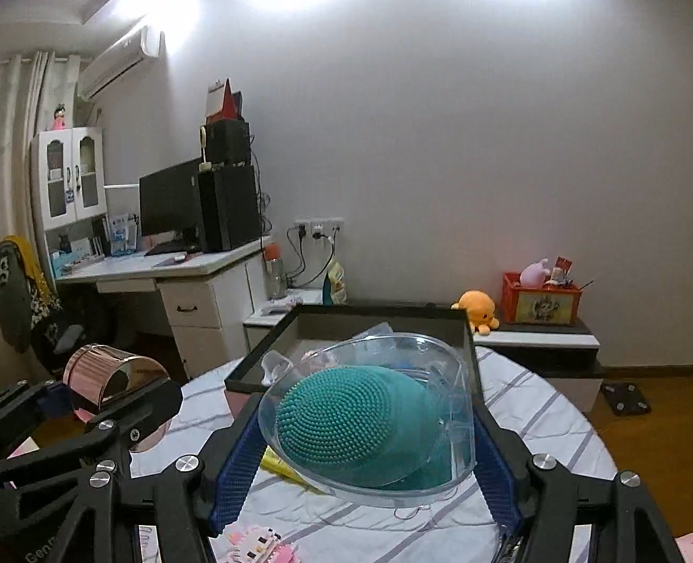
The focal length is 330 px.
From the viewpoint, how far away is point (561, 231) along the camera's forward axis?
1.231 meters

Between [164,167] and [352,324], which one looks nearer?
[352,324]

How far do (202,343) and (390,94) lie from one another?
4.371 ft

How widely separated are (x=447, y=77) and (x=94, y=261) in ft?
7.846

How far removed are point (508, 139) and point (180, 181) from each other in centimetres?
157.3

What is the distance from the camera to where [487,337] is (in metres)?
1.110

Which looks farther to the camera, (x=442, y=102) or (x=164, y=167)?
(x=164, y=167)

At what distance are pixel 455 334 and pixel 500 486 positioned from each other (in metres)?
0.437

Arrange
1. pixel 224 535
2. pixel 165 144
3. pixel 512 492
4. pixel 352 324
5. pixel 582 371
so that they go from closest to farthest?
pixel 512 492 < pixel 224 535 < pixel 352 324 < pixel 582 371 < pixel 165 144

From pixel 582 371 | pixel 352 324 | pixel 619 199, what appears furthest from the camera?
pixel 619 199

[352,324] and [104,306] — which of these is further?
[104,306]

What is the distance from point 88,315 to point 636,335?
312.1 centimetres

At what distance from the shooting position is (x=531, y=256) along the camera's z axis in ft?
4.279

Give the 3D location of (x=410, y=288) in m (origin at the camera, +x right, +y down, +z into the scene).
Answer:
(0.301, 0.030, 1.508)

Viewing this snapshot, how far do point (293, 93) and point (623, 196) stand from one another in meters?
1.633

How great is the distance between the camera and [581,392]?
3.299 feet

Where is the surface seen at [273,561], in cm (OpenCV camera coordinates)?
(-5.6, 19.5, 16.2)

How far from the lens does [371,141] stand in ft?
4.441

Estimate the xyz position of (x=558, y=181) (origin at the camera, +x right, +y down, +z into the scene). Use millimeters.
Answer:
(921, -470, 1174)

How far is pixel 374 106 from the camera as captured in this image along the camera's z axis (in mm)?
1301

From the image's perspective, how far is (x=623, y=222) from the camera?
1112mm

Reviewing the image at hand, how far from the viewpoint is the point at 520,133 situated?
3.822 feet

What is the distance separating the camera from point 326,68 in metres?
1.294
